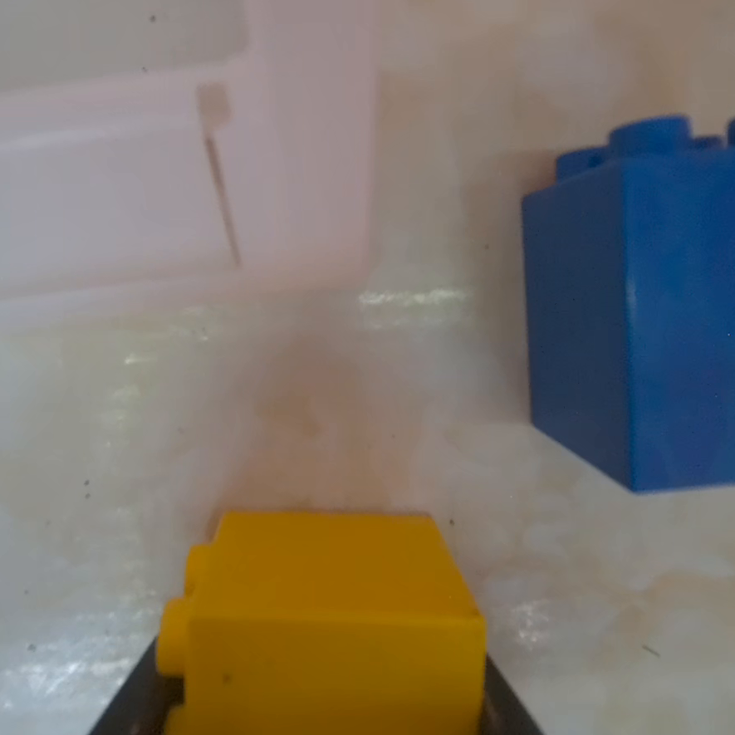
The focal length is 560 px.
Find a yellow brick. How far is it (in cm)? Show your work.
Pixel: (321, 638)
Opposite edges: (183, 678), (482, 687)
Size in pixels = √((482 − 183)² + (687 − 678)²) = 299 px
Actual size ≈ 3.8 cm
Distance = focal length × actual size / size in pixels = 560 × 3.8 / 299 = 7.1 cm
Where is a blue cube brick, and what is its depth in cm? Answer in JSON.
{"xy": [703, 253], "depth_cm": 6.7}
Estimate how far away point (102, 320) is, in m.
0.098
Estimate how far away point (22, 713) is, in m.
0.106
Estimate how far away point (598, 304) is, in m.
0.075
